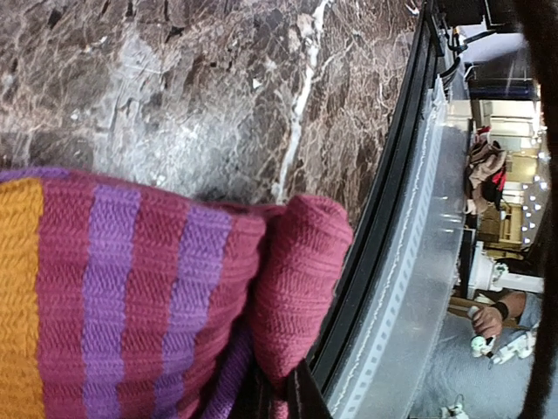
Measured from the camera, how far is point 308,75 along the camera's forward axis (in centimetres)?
11.7

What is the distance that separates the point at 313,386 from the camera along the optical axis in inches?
2.69

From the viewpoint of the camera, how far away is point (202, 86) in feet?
0.27

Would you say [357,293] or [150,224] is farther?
[357,293]

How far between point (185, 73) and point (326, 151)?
0.07m

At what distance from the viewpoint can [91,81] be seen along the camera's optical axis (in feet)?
0.19

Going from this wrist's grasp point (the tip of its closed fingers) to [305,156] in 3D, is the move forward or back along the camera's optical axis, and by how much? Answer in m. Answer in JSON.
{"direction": "forward", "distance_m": 0.030}

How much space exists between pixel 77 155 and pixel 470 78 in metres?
0.78

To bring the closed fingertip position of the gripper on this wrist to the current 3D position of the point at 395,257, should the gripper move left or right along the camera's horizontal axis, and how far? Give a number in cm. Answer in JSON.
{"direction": "right", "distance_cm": 8.7}

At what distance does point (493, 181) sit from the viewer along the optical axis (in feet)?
1.69

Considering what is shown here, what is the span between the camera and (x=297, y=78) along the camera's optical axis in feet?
0.37

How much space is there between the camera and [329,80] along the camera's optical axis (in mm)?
129

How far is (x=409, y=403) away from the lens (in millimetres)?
419

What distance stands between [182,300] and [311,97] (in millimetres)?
96

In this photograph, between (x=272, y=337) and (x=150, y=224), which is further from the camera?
(x=272, y=337)

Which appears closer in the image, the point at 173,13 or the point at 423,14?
the point at 173,13

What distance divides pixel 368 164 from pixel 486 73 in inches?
26.04

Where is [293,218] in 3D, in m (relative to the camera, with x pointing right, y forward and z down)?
(0.005, 0.076, 0.002)

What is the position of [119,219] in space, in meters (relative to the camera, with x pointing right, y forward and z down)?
(-0.028, 0.051, 0.002)

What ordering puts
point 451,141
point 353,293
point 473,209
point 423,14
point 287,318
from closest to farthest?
point 287,318 < point 353,293 < point 423,14 < point 451,141 < point 473,209

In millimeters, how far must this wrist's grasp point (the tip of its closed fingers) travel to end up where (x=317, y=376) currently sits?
76

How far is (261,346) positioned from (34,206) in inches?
2.58

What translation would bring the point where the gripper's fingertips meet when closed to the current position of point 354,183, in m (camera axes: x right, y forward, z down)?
(0.042, 0.064, -0.066)

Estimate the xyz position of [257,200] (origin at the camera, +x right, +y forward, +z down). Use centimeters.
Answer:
(-0.5, 10.2, -0.4)

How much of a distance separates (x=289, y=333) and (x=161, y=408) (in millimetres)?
40

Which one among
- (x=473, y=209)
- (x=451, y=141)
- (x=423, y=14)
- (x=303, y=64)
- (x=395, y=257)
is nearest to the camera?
(x=303, y=64)

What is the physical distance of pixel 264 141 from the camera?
0.10 m
